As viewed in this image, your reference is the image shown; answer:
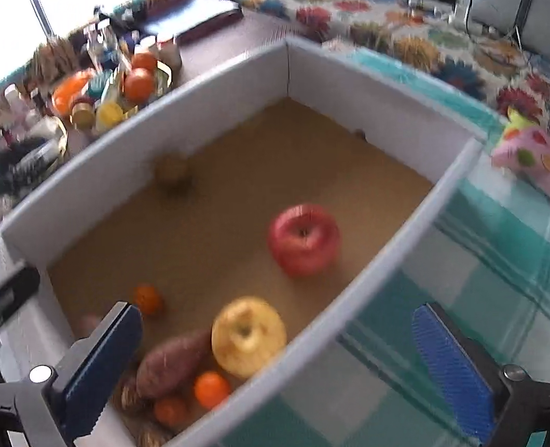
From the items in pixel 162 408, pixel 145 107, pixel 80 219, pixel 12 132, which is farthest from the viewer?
pixel 12 132

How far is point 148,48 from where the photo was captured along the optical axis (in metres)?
0.63

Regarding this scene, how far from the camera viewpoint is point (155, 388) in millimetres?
238

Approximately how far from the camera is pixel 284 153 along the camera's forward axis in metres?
0.41

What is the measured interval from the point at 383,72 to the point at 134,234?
493 mm

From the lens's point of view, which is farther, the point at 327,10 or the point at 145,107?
the point at 327,10

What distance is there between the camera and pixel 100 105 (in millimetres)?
549

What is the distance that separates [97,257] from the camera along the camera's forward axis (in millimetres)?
348

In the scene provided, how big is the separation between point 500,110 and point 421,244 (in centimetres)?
59.1

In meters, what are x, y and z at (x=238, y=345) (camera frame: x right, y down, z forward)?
(-0.029, 0.097, 0.241)

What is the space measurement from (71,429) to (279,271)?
0.27 meters

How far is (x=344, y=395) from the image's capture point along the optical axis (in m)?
0.26

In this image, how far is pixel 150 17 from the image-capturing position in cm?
93.3

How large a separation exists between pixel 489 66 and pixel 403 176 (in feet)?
2.12

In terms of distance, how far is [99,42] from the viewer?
639 millimetres

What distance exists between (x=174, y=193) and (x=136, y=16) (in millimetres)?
949

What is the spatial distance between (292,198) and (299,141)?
0.10 meters

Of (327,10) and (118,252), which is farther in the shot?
(327,10)

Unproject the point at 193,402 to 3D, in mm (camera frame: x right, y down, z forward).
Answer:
(-75, 166, 255)

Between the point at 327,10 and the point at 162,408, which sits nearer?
the point at 162,408

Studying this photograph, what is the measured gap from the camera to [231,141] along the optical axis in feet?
1.42

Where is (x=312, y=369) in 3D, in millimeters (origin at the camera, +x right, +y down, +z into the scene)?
(34, 136, 275)

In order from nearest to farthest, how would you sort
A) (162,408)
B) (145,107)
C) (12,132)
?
(162,408) → (145,107) → (12,132)
